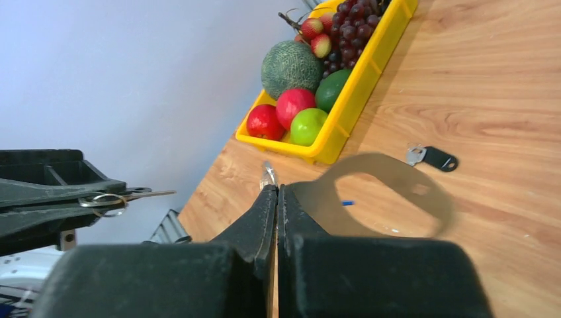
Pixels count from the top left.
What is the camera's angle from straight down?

Approximately 55°.

